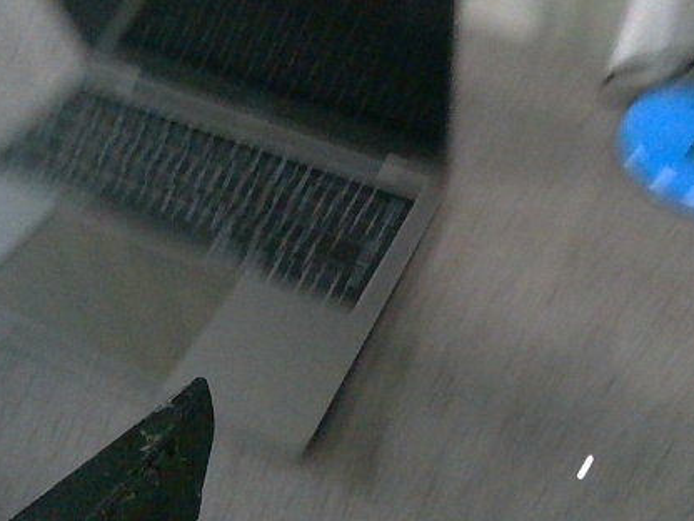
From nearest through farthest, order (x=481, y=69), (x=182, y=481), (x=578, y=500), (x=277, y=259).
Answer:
1. (x=182, y=481)
2. (x=578, y=500)
3. (x=277, y=259)
4. (x=481, y=69)

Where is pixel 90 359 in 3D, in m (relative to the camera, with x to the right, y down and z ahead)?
(-0.136, 0.053, 0.374)

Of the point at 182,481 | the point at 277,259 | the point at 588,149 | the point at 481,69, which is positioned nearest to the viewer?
the point at 182,481

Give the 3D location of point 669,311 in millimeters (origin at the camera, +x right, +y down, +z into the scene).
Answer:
(200, 32, 393)

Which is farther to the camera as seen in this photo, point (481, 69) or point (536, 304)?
point (481, 69)

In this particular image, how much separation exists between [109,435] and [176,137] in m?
0.216

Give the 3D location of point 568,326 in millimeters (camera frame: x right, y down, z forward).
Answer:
(133, 40, 388)

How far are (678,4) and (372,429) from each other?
39.3 centimetres

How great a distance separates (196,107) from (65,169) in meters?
0.099

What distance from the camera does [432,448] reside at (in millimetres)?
344

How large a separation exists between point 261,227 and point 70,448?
0.527ft

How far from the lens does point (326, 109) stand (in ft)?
1.462

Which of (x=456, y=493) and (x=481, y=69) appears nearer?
(x=456, y=493)

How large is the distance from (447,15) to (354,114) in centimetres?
12.2

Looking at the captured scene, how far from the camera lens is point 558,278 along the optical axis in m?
0.410

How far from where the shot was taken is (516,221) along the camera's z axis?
441mm

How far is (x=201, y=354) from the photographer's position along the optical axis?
0.369m

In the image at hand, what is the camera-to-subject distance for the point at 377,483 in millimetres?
334

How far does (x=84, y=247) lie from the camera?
1.371ft

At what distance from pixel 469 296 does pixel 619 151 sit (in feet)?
0.609

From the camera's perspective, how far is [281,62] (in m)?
0.422

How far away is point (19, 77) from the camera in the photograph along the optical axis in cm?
53.9

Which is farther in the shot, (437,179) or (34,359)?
(437,179)
